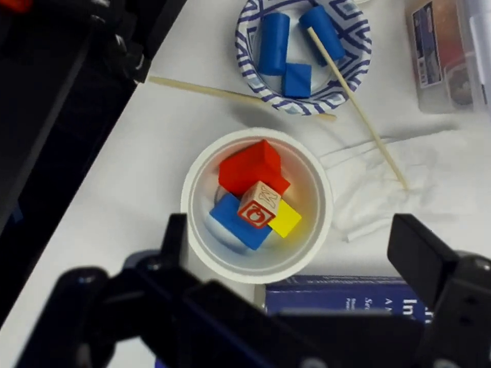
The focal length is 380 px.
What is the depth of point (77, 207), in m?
0.410
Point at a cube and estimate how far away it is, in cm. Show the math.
Pixel: (260, 200)
Edges: (248, 222), (271, 188)
Size in the image = √((271 - 248)² + (222 - 188)²) = 41 px
Actual size ≈ 4.2 cm
Distance from the camera = focal length · actual size / size in the image = 380 · 4.2 / 41 = 38.9 cm
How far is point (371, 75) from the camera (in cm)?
44.3
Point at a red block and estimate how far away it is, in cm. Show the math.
Pixel: (253, 165)
Edges: (226, 189), (280, 163)
Size in the image = √((280 - 226)² + (189 - 163)²) = 60 px
Actual size ≈ 6.3 cm
Distance from the camera = focal length · actual size / size in the image = 380 · 6.3 / 60 = 39.9 cm
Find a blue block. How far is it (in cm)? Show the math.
Pixel: (251, 235)
Edges: (218, 202), (263, 241)
Size in the image = √((263 - 218)² + (241 - 202)²) = 60 px
Actual size ≈ 6.3 cm
Distance from the camera = focal length · actual size / size in the image = 380 · 6.3 / 60 = 39.9 cm
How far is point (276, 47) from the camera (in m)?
0.404
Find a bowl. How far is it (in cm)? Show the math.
Pixel: (262, 266)
Edges: (240, 131), (274, 281)
Size in the image = √((274 - 240)² + (281 - 131)²) = 154 px
Actual size ≈ 15.4 cm
Distance from the camera = focal length · actual size / size in the image = 380 · 15.4 / 154 = 38.0 cm
